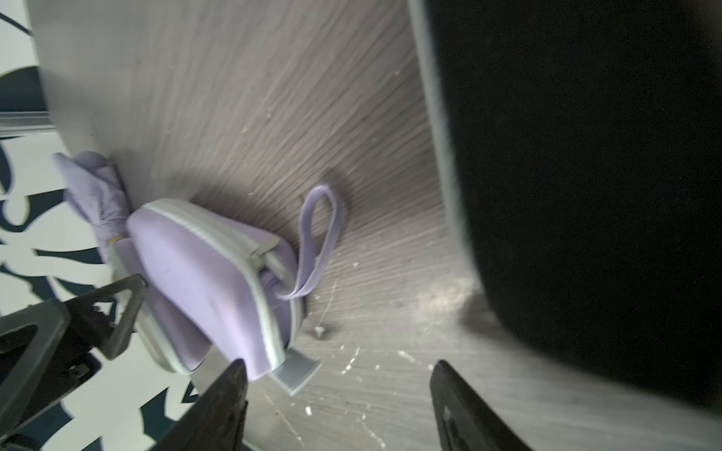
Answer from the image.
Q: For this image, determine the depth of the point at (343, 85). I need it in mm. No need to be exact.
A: about 97 mm
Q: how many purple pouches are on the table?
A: There is one purple pouch.
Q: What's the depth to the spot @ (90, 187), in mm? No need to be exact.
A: about 334 mm
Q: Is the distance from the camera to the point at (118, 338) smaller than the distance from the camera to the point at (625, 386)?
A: no
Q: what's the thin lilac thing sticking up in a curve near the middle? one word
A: Loop
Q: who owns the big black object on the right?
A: I can't tell who owns it from the photo.
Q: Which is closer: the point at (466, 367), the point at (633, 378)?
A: the point at (633, 378)
